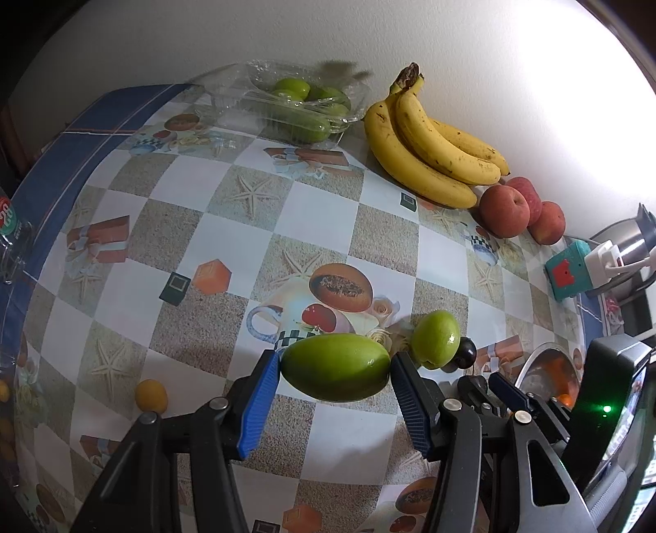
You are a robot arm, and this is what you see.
Estimate the camera's range to the small yellow fruit at column 151, row 394. [centimetres] No need to be exact. 12
Estimate how far from the lens the oval green fruit at column 335, row 366 is. [centimetres] No need to be exact. 11
What's the distance from my viewpoint to point column 144, row 181? [centimetres] No need to be exact. 19
How far away from the viewer does point column 525, row 141 sit? [centimetres] No need to be exact. 27
From this vantage point, how far off is point column 308, row 301? [centimetres] No need to be exact. 20
Can you tell how far point column 228, row 353 is from the camera? [centimetres] No need to be exact. 17
Point column 457, row 348 — depth? [centimetres] No need to be exact. 18
